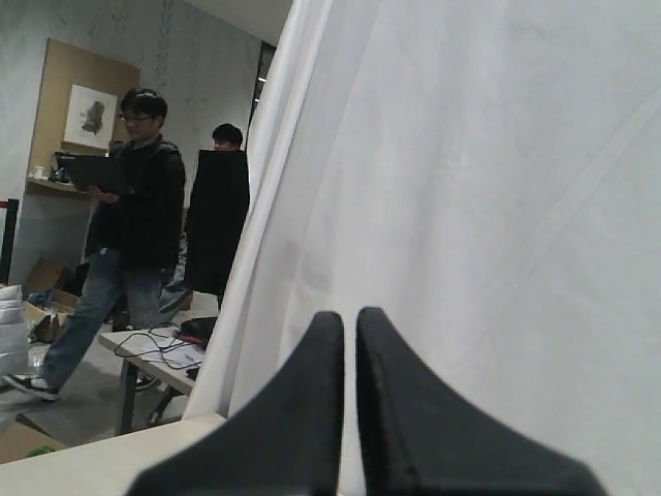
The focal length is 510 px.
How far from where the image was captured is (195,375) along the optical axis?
4.092 ft

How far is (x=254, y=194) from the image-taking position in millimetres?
932

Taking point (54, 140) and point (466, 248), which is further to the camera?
point (54, 140)

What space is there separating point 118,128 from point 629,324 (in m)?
5.42

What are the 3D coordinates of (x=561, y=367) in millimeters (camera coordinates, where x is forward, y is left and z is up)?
(621, -280, -169)

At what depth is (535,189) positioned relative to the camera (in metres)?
0.66

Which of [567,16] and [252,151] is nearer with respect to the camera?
[567,16]

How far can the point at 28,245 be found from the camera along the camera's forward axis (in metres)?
4.88

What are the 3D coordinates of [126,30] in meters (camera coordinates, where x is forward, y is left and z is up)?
(5.152, 2.034, 1.975)

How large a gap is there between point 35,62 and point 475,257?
5.15 metres

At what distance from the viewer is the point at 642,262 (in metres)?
0.58

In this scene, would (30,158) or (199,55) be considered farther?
(199,55)

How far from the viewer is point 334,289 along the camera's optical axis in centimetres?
82.5

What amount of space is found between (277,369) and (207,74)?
17.792ft

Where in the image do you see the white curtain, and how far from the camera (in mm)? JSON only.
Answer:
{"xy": [496, 207], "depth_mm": 682}

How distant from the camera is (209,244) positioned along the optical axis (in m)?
1.39

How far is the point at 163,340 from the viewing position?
4.697 ft

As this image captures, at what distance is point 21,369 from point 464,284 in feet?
10.03
